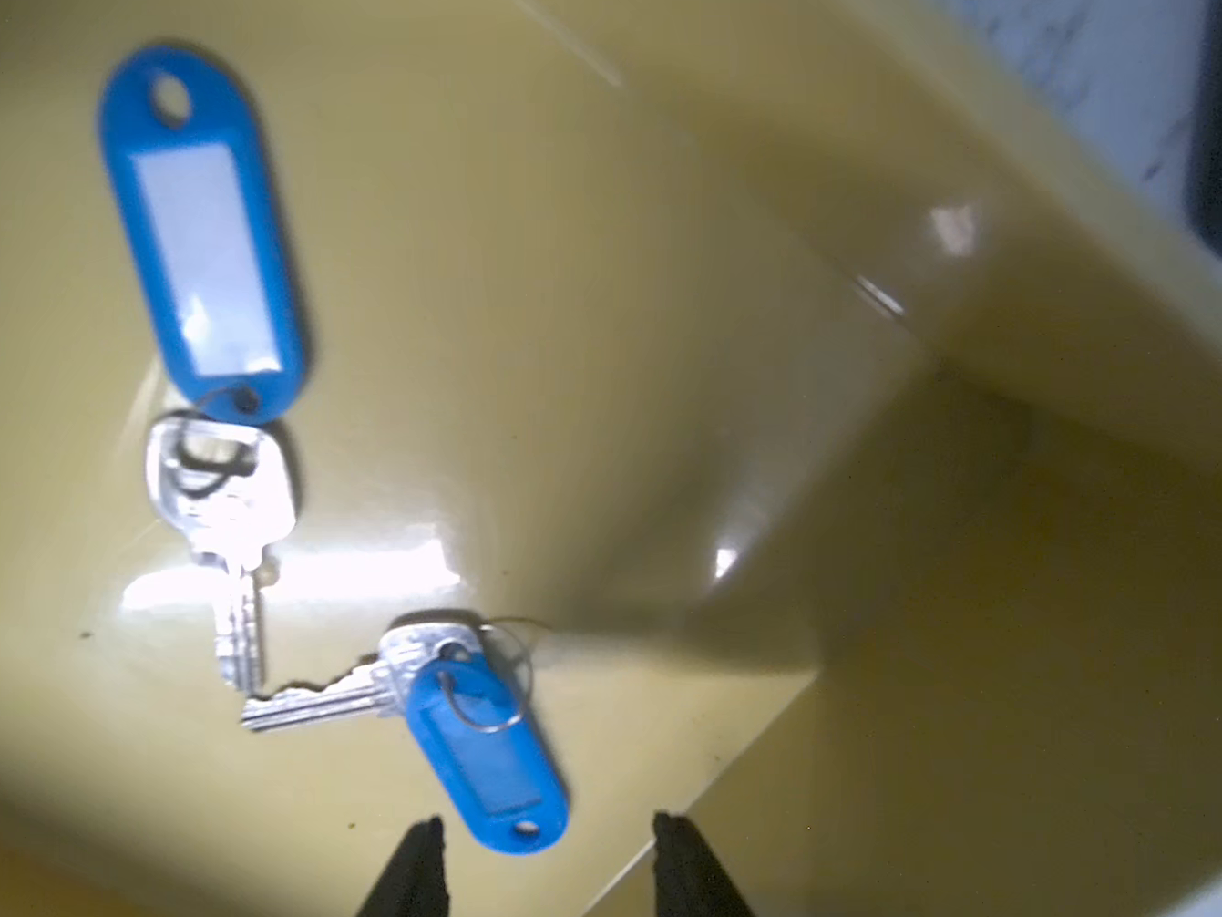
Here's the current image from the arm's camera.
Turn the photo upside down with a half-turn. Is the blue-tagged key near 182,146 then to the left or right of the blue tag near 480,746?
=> Right.
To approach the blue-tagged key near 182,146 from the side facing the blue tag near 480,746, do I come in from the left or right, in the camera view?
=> Right.
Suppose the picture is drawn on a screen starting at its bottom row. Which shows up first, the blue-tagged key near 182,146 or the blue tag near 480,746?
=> The blue tag.
